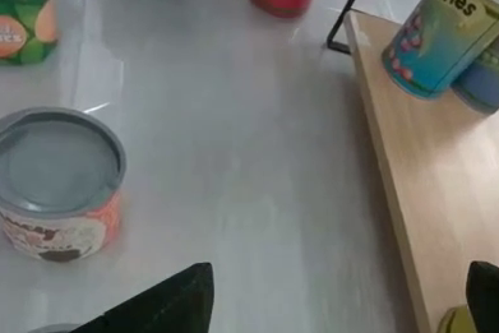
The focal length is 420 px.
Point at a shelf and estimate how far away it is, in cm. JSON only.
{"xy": [481, 217], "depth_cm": 32.7}
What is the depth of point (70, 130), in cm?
21.4
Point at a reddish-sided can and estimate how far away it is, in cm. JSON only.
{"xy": [47, 179], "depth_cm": 20.1}
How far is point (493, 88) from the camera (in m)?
0.374
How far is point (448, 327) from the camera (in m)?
0.252
